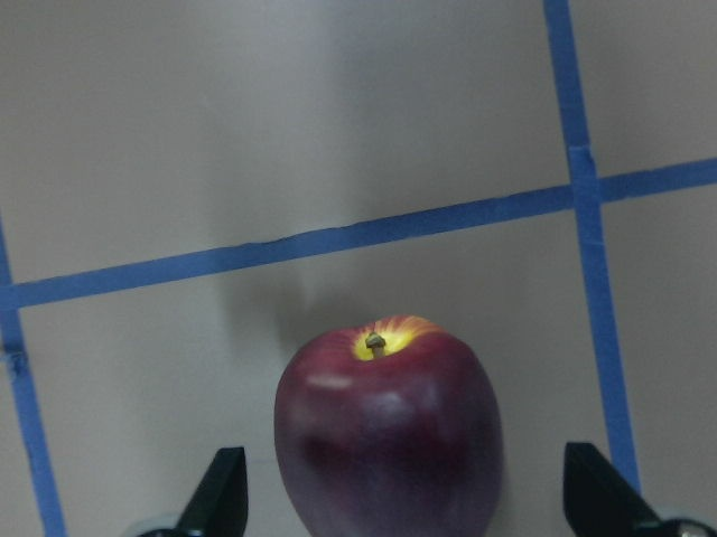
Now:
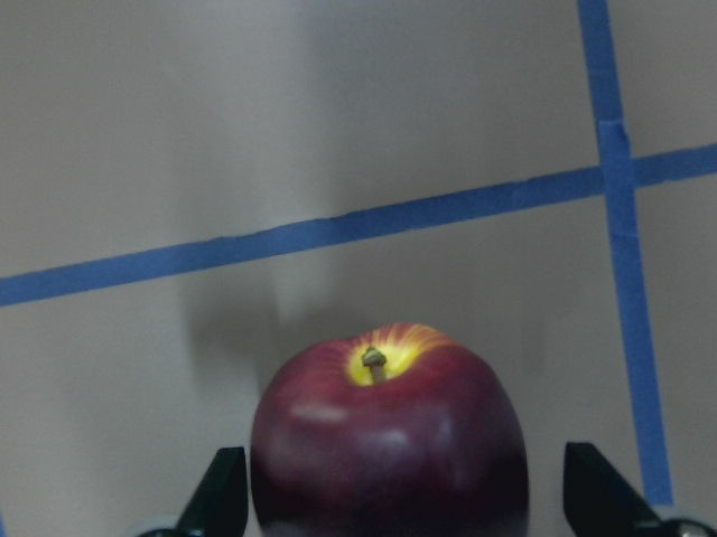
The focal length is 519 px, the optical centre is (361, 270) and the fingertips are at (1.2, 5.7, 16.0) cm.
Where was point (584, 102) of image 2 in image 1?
[556, 131]
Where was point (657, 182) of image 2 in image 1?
[619, 199]
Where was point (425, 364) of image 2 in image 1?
[416, 344]
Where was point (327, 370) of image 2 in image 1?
[337, 350]
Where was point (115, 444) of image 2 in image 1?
[157, 420]
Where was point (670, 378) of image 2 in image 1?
[633, 367]
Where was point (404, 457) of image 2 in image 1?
[398, 412]
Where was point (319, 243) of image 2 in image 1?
[332, 248]
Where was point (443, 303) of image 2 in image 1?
[436, 300]
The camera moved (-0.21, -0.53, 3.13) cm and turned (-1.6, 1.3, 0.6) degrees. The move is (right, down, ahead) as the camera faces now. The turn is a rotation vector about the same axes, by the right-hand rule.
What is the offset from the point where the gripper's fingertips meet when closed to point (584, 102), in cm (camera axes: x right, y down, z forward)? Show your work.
Match in image 1: (556, 131)
Lens distortion: small
With the camera's turn undone = (556, 131) rotated by (1.6, -1.3, -0.6) degrees = (543, 115)
Parallax in x = 543 - 584 = -41 px
Pixels from centre = 543 - 361 = 182 px
Depth = (focal length * move right - pixels from centre * move ahead) / parallax = (519 * (-0.21) - 182 * 3.13) / (-41) = (-108.99 - 569.66) / (-41) = -678.65 / (-41) = 16.6 cm
Right of the camera = (x - centre x) * depth / focal length = (584 - 361) * 16.6 / 519 = 7.1 cm
Down from the camera = (y - centre y) * depth / focal length = (102 - 270) * 16.6 / 519 = -5.4 cm
From the fingertips = (right, down, depth) - fingertips = (7.1, -5.4, 16.6) - (1.2, 5.7, 16.0) = (5.9, -11.1, 0.6) cm
Would the fingertips close on that exact spot? no
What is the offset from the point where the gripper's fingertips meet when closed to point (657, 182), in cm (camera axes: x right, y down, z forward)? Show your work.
Match in image 1: (619, 199)
Lens distortion: small
With the camera's turn undone = (619, 199) rotated by (1.6, -1.3, -0.6) degrees = (605, 182)
Parallax in x = 605 - 657 = -52 px
Pixels from centre = 605 - 361 = 244 px
Depth = (focal length * move right - pixels from centre * move ahead) / parallax = (519 * (-0.21) - 244 * 3.13) / (-52) = (-108.99 - 763.72) / (-52) = -872.71 / (-52) = 16.8 cm
Right of the camera = (x - centre x) * depth / focal length = (657 - 361) * 16.8 / 519 = 9.6 cm
Down from the camera = (y - centre y) * depth / focal length = (182 - 270) * 16.8 / 519 = -2.8 cm
From the fingertips = (right, down, depth) - fingertips = (9.6, -2.8, 16.8) - (1.2, 5.7, 16.0) = (8.4, -8.5, 0.8) cm
Would the fingertips close on that exact spot? no
